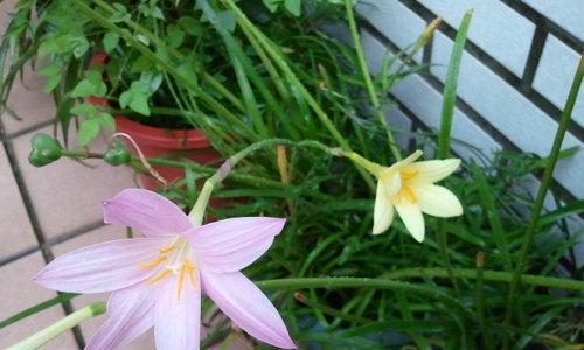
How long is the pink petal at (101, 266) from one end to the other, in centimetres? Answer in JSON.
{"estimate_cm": 4}

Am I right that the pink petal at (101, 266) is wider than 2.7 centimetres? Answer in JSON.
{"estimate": false}

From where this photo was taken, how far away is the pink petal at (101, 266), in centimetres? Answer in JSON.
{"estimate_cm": 36}

